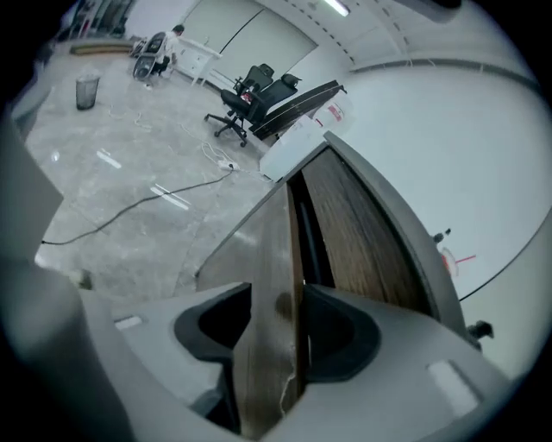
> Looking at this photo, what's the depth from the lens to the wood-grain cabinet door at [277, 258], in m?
0.123 meters or so.
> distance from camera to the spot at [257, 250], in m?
It's about 0.148 meters away.
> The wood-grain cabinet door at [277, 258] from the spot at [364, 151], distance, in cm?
Straight line: 109.5 centimeters.
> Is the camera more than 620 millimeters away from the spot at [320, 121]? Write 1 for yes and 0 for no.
1
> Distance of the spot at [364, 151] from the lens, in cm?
It's 79.8 centimeters away.
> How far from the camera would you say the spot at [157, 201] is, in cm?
62.2 centimeters or so.
